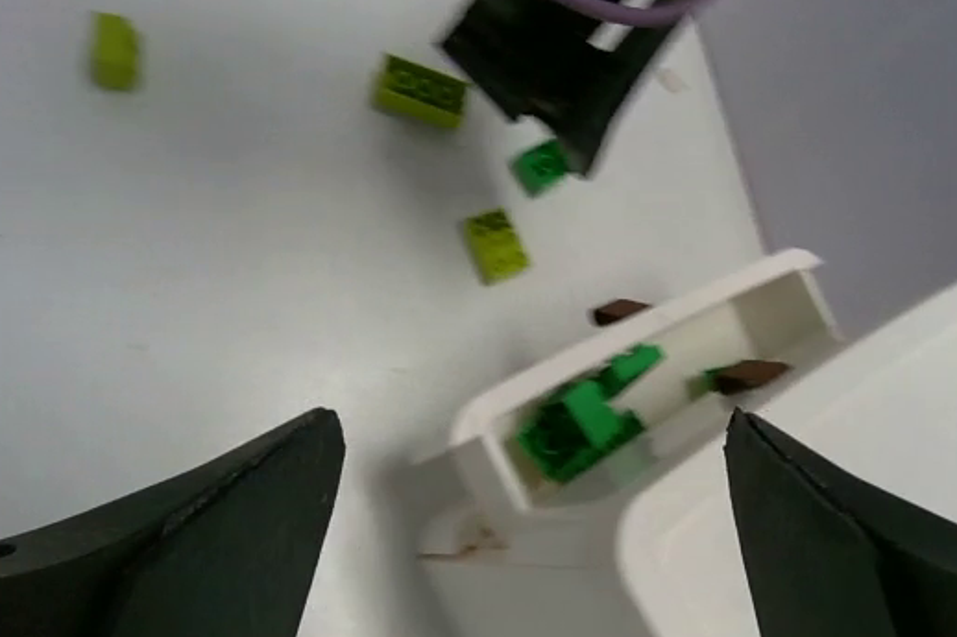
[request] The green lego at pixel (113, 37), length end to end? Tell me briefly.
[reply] Lengthwise, the green lego at pixel (113, 37) comes in at around 4.2 cm.
